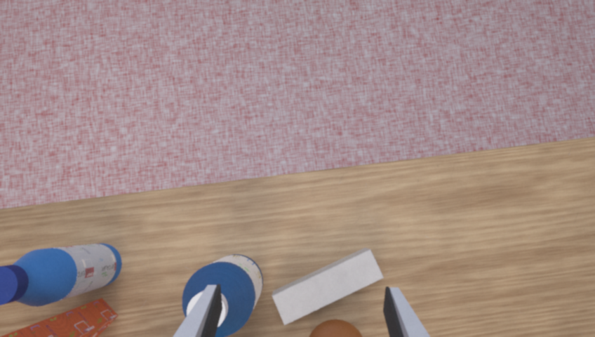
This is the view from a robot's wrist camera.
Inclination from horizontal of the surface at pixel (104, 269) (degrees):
90
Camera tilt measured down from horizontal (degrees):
82
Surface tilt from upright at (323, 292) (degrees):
90
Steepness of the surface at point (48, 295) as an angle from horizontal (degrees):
69
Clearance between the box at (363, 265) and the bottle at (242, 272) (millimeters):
13
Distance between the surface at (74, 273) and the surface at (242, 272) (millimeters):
159
